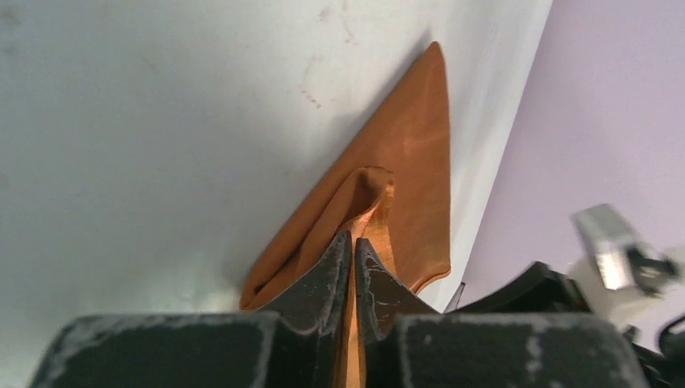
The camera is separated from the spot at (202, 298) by 11.6 cm.
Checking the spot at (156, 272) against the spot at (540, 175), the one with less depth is the spot at (156, 272).
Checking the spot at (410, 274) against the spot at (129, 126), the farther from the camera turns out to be the spot at (410, 274).
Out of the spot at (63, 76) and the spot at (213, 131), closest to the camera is the spot at (63, 76).
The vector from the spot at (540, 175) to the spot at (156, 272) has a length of 64.4 cm.
